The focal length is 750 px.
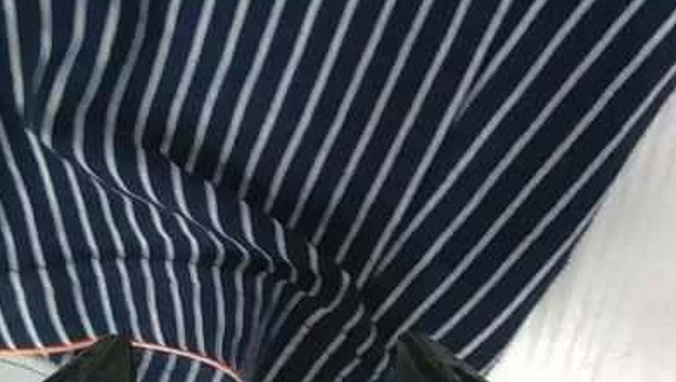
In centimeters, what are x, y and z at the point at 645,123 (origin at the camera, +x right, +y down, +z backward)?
(5.6, -1.2, -14.3)

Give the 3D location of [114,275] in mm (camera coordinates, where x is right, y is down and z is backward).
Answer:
(-53, 20, -172)

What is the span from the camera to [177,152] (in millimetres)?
159

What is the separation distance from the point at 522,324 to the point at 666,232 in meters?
0.033

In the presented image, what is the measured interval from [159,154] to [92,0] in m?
0.034

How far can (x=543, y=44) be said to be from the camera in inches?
5.57

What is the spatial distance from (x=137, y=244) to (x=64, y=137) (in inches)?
1.16

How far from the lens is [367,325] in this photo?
16.4cm

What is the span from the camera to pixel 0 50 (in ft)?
0.502

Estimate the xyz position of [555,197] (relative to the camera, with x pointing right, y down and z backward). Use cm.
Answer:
(4.2, 0.2, -15.0)

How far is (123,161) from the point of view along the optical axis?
158 millimetres

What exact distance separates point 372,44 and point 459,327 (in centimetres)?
6.2

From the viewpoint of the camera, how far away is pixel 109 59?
152mm

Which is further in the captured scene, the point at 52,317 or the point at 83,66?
the point at 52,317

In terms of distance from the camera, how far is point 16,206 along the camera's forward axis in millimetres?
168

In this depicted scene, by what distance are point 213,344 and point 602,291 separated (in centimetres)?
8.7

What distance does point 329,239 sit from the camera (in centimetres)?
16.3

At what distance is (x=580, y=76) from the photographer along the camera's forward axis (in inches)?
5.59

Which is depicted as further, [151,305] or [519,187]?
[151,305]

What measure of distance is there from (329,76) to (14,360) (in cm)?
11.6

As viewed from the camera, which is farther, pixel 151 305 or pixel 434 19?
pixel 151 305
